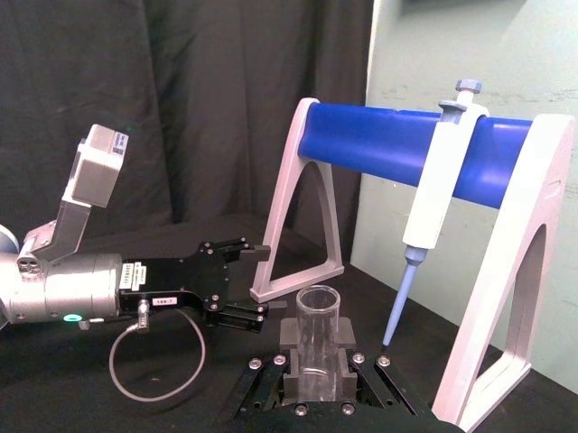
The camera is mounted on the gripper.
(1) I need to know which is nearer the camera, the surface at column 68, row 275 or the surface at column 321, row 226.
Solution: surface at column 68, row 275
(2) I need to know which is nearer the camera, the surface at column 564, row 101 or the surface at column 219, row 137.
Solution: surface at column 564, row 101
(3) I need to know which is nearer the camera, the surface at column 76, row 167 or the surface at column 261, row 287.
Solution: surface at column 76, row 167
(4) The surface at column 536, row 230 — depth (centimeters)? Round it.
Solution: 27
